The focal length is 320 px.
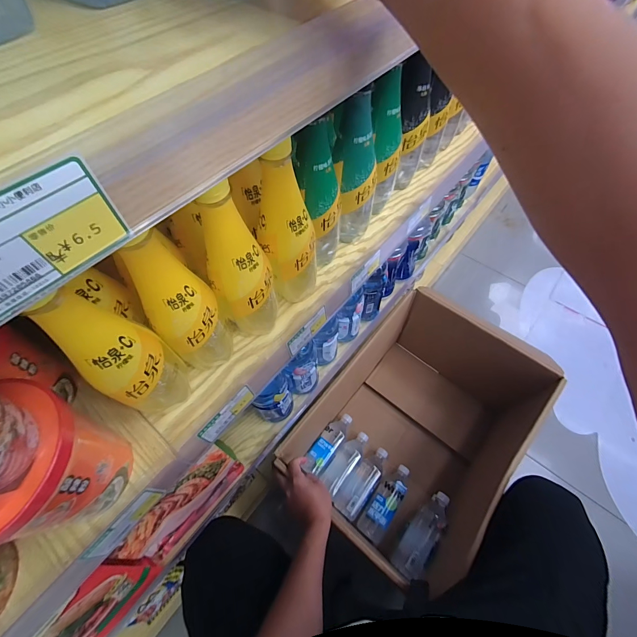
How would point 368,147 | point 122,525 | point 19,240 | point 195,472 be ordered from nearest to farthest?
point 19,240 → point 122,525 → point 368,147 → point 195,472

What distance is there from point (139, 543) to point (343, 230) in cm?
53.5

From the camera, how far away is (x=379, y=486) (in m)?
0.868

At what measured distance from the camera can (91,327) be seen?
226mm

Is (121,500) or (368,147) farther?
(368,147)

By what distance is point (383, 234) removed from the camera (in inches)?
19.03

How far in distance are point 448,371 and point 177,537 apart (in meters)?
0.875

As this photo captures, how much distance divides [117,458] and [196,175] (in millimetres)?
281

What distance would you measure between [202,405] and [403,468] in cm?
73.8

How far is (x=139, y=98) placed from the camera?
15.9 cm

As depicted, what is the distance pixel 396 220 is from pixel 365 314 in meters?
0.243

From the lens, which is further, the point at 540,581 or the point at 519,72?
the point at 540,581

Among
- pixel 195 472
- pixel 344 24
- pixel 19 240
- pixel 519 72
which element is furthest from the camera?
pixel 195 472

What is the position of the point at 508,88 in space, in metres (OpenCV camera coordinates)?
(0.088, -0.106, 0.147)

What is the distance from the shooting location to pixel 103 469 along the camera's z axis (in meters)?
0.276

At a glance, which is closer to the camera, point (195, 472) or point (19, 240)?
point (19, 240)

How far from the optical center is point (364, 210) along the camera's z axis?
1.432ft

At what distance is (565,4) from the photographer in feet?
0.404

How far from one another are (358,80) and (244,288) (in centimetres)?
18.5

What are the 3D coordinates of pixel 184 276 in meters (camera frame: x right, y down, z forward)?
(-0.111, -0.035, 0.264)

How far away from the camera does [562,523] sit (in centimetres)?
59.1

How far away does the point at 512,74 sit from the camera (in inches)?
5.60

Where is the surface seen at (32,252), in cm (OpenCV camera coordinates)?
(-10.4, -2.4, 11.6)
